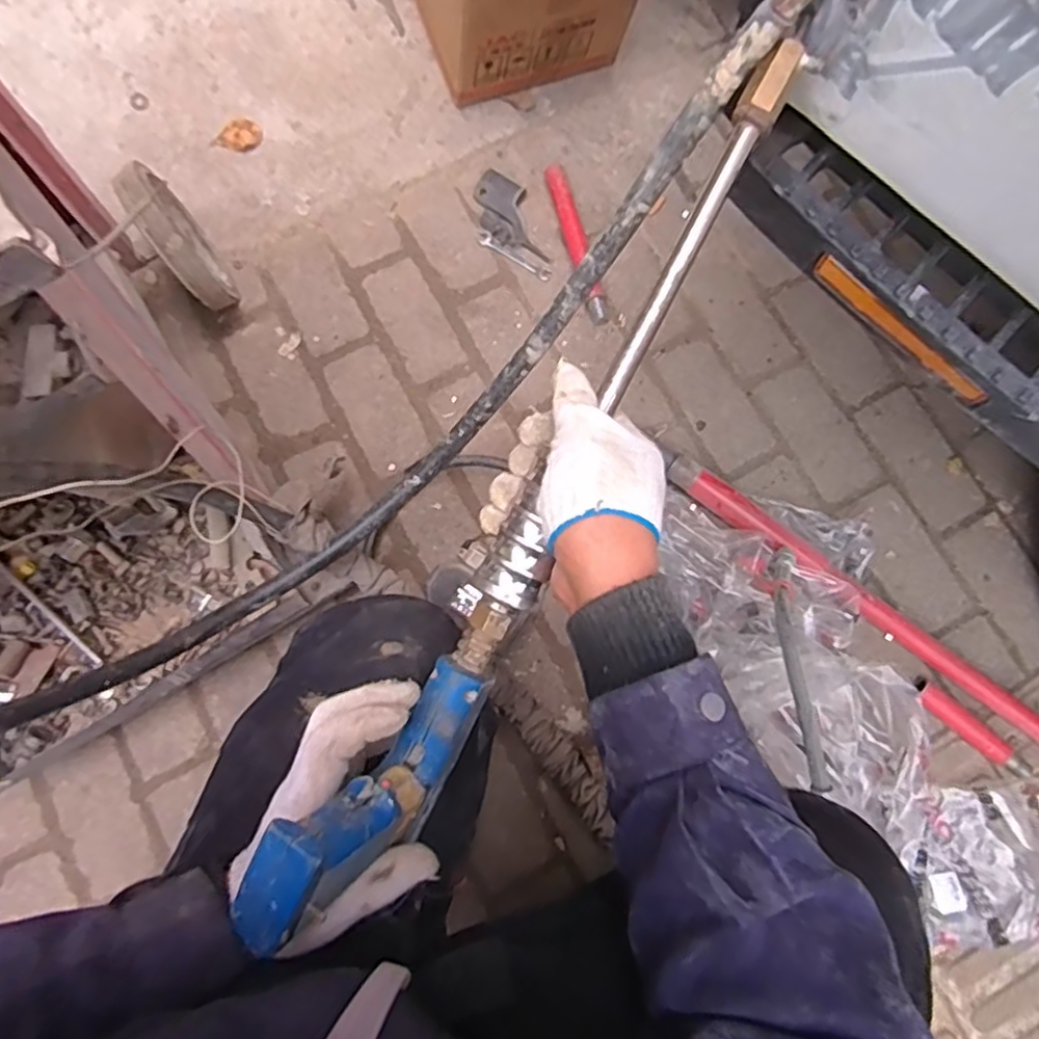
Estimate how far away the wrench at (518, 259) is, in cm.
98.8
